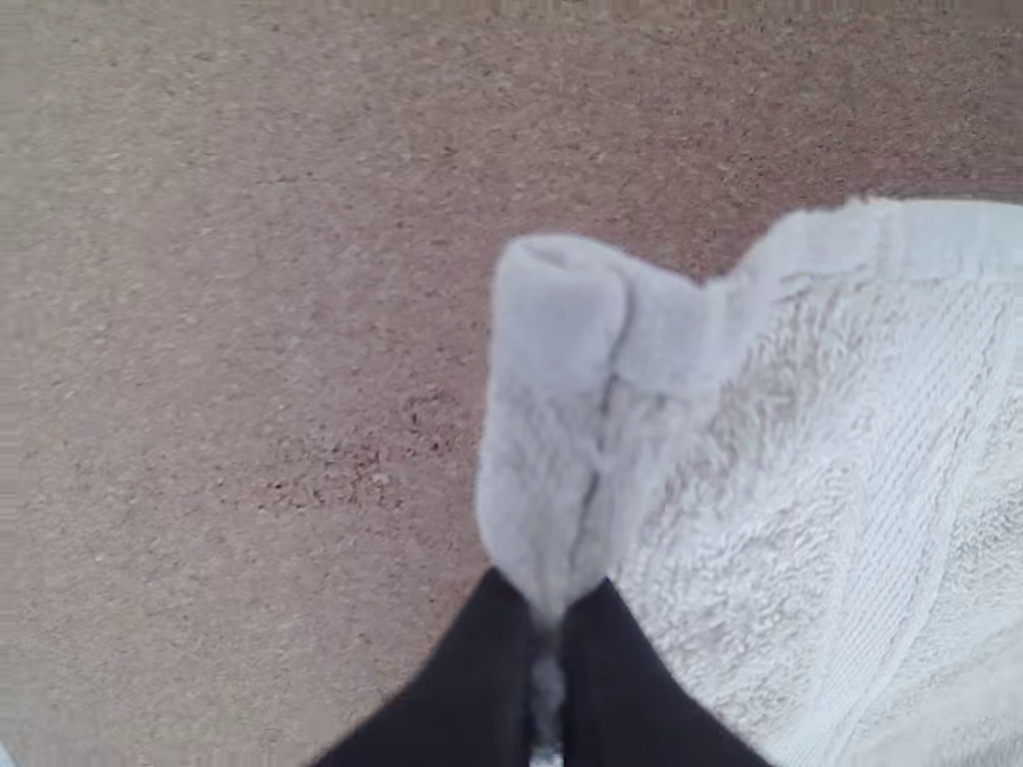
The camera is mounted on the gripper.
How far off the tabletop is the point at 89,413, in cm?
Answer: About 0.0 cm
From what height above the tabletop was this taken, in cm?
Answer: About 16.2 cm
